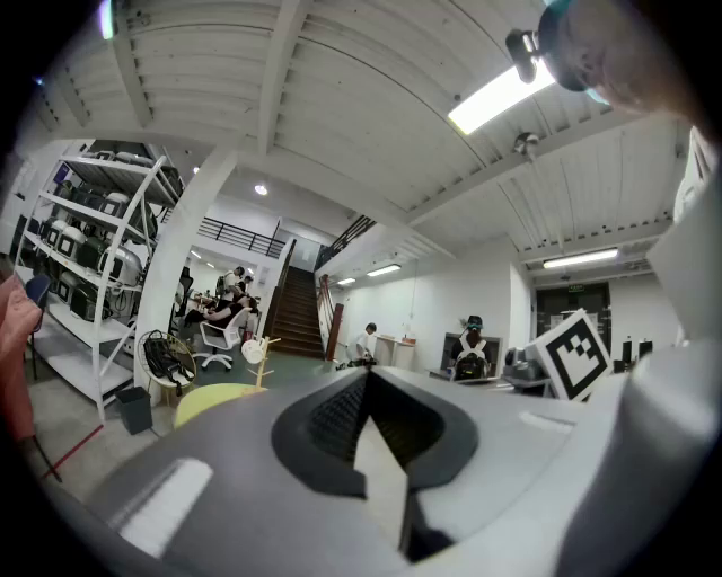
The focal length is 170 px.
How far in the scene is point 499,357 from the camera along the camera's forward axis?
166.6cm

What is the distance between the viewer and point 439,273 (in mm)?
2970

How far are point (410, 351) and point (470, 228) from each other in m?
2.13

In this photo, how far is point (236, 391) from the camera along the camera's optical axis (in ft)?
2.21

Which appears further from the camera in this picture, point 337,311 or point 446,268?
point 337,311

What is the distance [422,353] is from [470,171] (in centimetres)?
273.9

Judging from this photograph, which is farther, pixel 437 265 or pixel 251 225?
pixel 251 225

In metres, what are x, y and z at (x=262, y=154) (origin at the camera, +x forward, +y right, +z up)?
(1.337, -1.034, 1.352)

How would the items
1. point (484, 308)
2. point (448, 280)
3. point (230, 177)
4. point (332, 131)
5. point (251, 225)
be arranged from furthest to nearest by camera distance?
1. point (251, 225)
2. point (230, 177)
3. point (448, 280)
4. point (484, 308)
5. point (332, 131)

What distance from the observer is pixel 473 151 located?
3.578 feet

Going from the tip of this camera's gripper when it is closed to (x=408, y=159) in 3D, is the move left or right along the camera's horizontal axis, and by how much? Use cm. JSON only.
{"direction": "right", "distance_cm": 43.3}

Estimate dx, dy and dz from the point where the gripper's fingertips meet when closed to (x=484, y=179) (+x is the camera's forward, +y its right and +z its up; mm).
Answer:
(1109, 1109, 1037)

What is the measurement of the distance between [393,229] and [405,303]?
172.8 centimetres

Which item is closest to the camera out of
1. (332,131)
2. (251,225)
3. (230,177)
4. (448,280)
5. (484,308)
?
(332,131)

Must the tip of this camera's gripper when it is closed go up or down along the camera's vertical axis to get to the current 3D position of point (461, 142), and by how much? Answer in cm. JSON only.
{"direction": "up", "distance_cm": 125.5}

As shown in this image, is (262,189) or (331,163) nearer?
(331,163)

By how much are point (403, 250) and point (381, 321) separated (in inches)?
68.00

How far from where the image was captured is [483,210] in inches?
68.12

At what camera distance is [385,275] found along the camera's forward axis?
14.431 ft

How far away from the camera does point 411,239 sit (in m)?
2.84

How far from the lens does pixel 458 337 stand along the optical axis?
7.518ft

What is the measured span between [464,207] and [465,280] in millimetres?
1166

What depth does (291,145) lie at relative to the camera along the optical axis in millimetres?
1399

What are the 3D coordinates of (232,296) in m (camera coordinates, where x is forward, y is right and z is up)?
(2.918, -2.599, -0.215)

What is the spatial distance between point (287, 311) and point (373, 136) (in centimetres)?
372.9

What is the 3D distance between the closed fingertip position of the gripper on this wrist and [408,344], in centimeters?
282.9

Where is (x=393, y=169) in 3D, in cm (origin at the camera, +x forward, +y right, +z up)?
(155.6, 31.2, 121.7)
